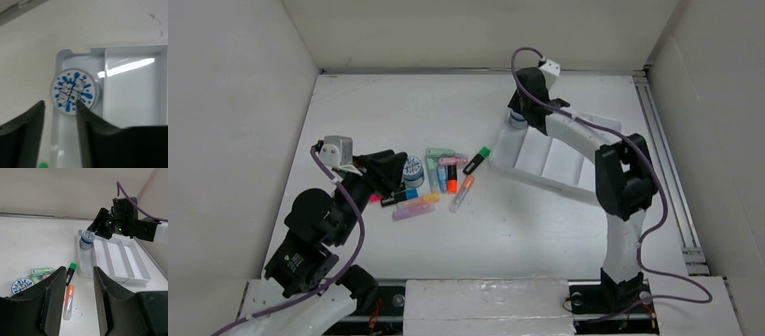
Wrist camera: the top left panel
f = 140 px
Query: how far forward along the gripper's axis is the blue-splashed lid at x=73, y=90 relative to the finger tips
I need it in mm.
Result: 28
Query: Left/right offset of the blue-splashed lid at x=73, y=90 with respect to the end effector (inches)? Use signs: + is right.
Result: 0.6
